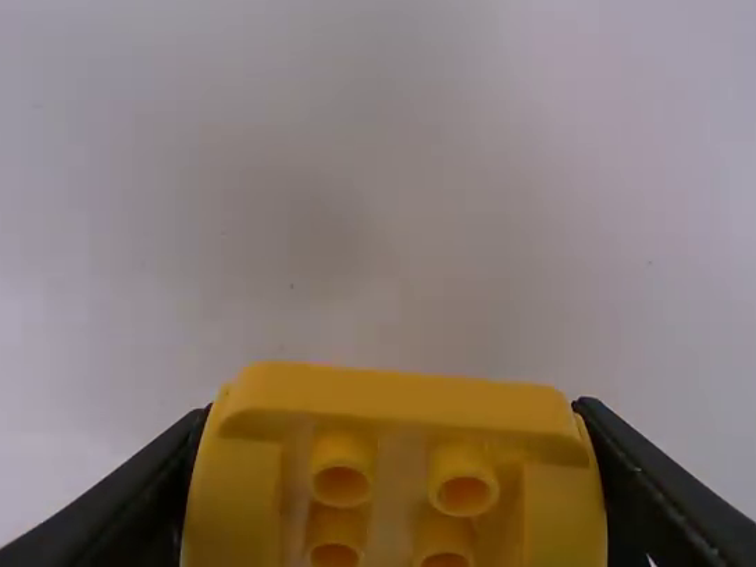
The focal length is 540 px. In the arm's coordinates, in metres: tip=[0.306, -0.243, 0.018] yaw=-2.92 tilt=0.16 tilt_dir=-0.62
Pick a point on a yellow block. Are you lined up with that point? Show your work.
Yellow block: pixel (398, 392)
Going straight down, the gripper lands at: (391, 435)
Offset right in the image ≈ 0.003 m
Offset up in the image ≈ 0.016 m
Image right, in the arm's axes = (cos(yaw), sin(yaw)) = (cos(-2.92), sin(-2.92)) = (-0.976, -0.220)
Image up, in the arm's axes = (-sin(yaw), cos(yaw)) = (0.220, -0.976)
Move = offset right × image right + offset up × image up = 0.003 × (-0.976, -0.220) + 0.016 × (0.220, -0.976) = (0.001, -0.016) m
New position = tip + move = (0.306, -0.243) + (0.001, -0.016) = (0.307, -0.259) m
Length of the move = √(0.001² + (-0.016)²) = 0.016 m
Lined up (within 0.02 m)? 0.016 < 0.02, so yes
